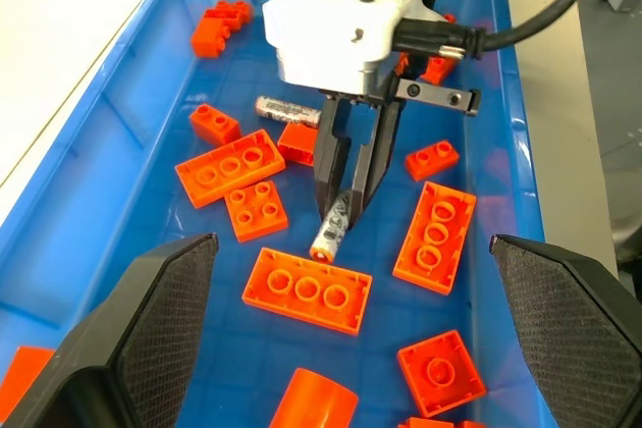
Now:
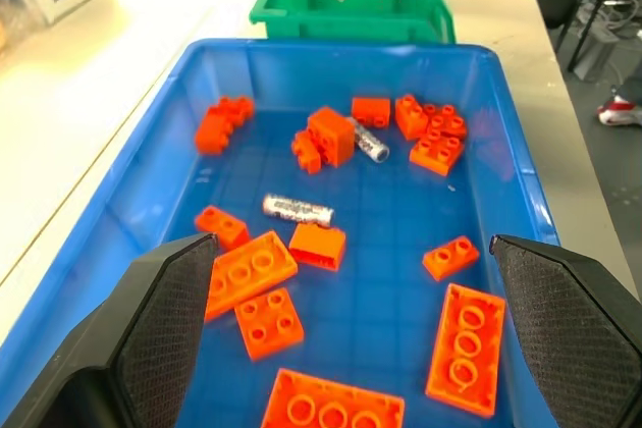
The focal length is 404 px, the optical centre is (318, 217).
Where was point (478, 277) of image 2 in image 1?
[455, 178]
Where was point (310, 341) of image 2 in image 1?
[293, 227]
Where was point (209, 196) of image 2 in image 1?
[205, 95]
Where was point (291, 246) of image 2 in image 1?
[280, 143]
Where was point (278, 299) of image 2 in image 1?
[265, 189]
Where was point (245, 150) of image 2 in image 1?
[241, 54]
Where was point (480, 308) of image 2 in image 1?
[452, 204]
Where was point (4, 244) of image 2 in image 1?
[12, 137]
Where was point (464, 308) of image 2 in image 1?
[437, 203]
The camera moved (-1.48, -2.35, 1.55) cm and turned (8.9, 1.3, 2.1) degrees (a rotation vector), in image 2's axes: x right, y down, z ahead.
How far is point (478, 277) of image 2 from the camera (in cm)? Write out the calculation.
Same point in image 1: (455, 178)
Lens distortion: small
Without the rotation = (455, 178) rotated by (-8.9, -1.3, -2.1) degrees = (444, 236)
Parallax in y = 236 - 277 = -41 px
Pixels from centre = 236 - 217 = 19 px
Depth = (focal length * move down - pixels from centre * move ahead) / parallax = (404 * (-2.35) - 19 * 1.55) / (-41) = (-949.4 - 29.45) / (-41) = -978.85 / (-41) = 23.9 cm
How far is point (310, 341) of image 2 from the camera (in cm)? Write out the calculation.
Same point in image 1: (293, 227)
Lens distortion: small
Without the rotation = (293, 227) rotated by (-8.9, -1.3, -2.1) degrees = (285, 292)
Parallax in y = 292 - 341 = -49 px
Pixels from centre = 292 - 217 = 75 px
Depth = (focal length * move down - pixels from centre * move ahead) / parallax = (404 * (-2.35) - 75 * 1.55) / (-49) = (-949.4 - 116.25) / (-49) = -1065.65 / (-49) = 21.7 cm
